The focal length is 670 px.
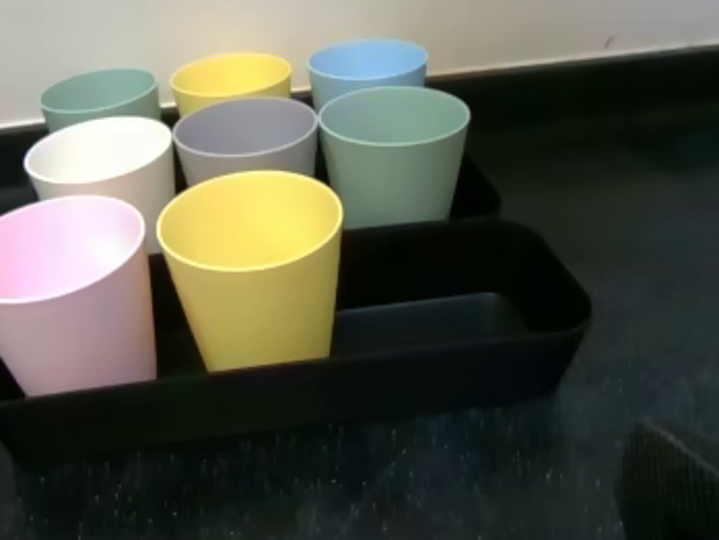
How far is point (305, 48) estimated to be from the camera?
1.542 ft

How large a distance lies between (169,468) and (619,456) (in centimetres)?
18.0

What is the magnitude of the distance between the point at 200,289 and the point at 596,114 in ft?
1.309

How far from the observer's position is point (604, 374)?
32.0 centimetres

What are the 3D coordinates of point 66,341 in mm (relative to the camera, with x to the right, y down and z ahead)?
(-107, 26, 233)

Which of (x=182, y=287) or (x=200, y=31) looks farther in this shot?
(x=200, y=31)

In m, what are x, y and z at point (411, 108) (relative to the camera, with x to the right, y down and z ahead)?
(0.027, -0.089, 0.370)

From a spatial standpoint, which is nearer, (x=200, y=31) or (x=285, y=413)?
(x=285, y=413)

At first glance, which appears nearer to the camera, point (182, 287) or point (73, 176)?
point (182, 287)

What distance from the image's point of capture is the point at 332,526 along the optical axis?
25.4 centimetres

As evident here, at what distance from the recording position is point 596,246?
400 mm

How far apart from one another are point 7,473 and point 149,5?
1.018ft

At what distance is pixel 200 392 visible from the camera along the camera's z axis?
25.8cm

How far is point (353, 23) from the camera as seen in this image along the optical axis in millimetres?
469

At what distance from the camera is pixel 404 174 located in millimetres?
326

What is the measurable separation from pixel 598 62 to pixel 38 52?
0.405 metres

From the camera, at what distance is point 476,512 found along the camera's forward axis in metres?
0.261
